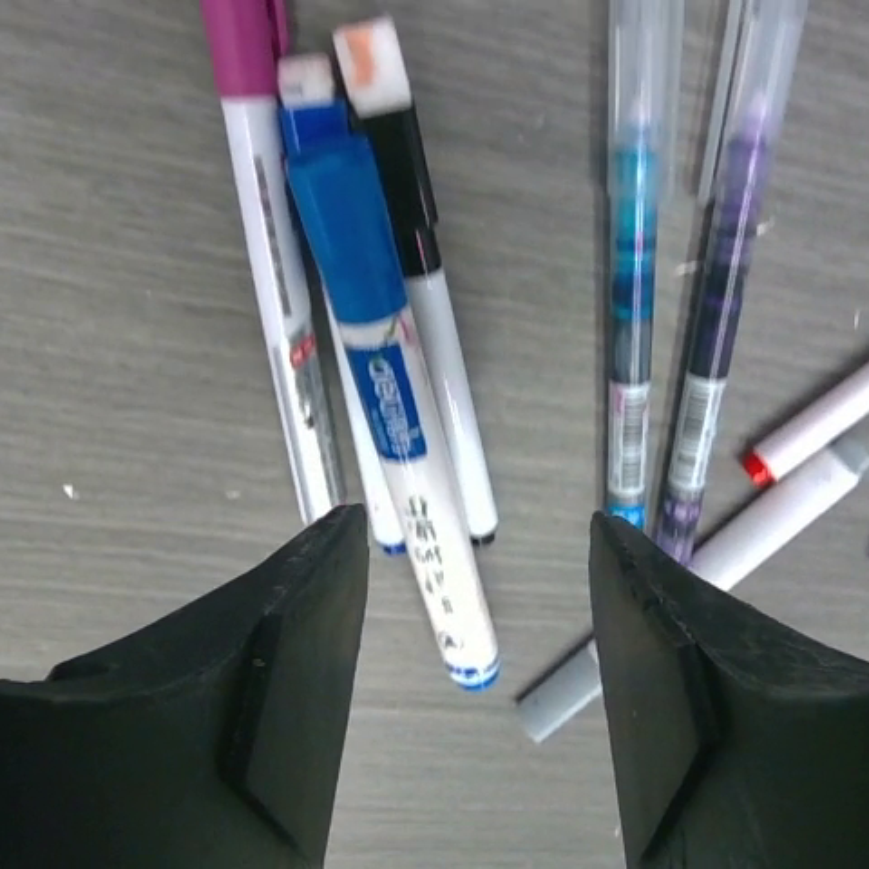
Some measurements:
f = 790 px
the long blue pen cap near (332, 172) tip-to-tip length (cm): 3
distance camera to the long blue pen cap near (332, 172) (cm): 13
